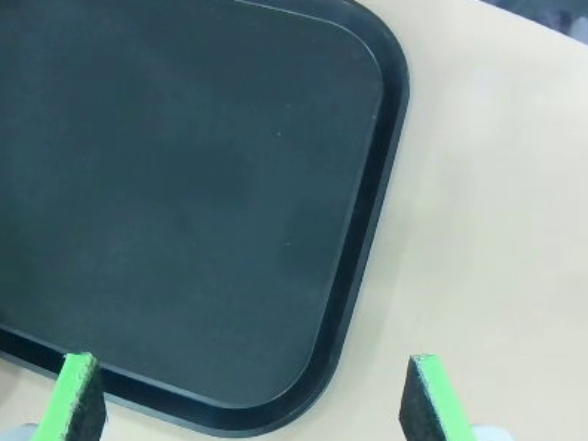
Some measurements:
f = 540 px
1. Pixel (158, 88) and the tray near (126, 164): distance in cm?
5.0
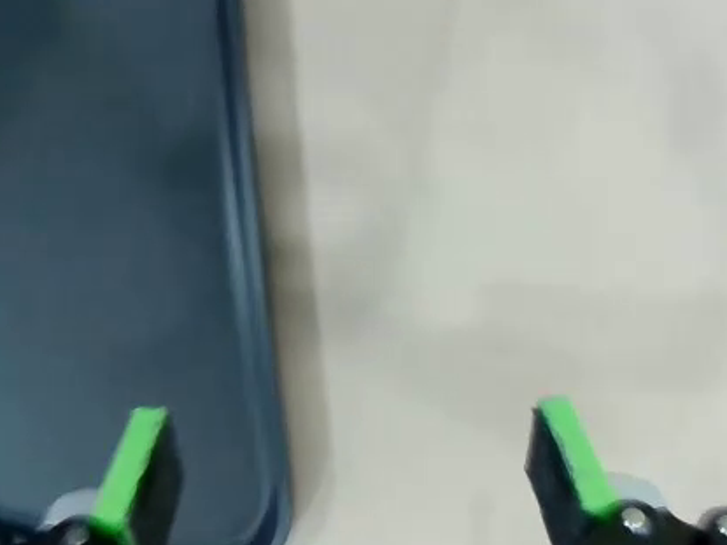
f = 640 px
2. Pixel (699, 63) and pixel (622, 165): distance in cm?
4.4
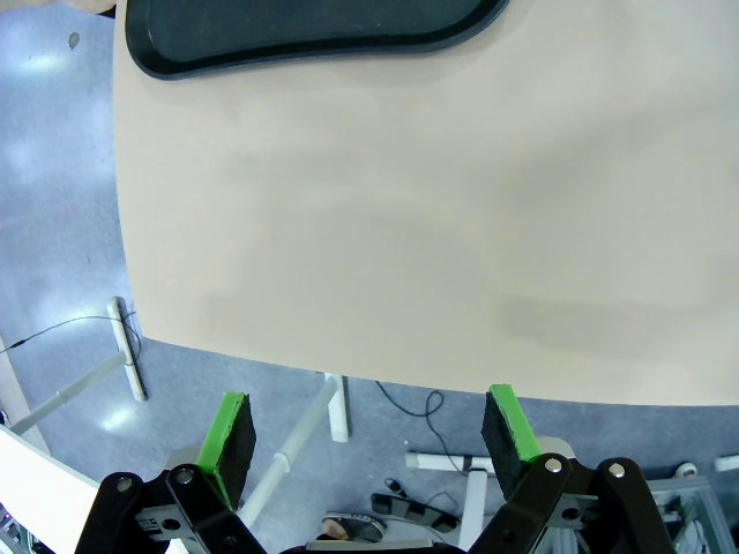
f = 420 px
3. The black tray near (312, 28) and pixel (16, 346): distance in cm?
292.0
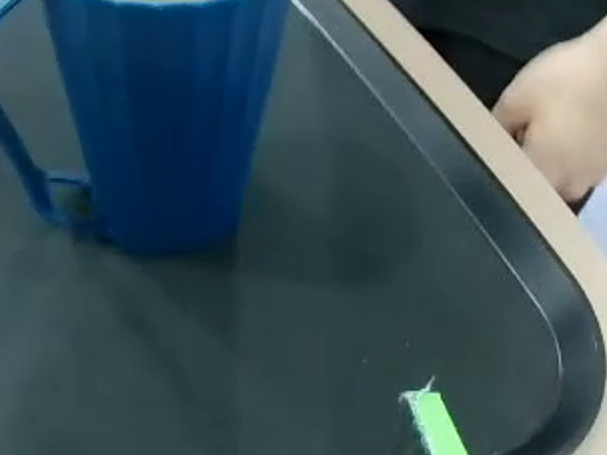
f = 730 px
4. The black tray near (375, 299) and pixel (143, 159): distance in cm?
10.4
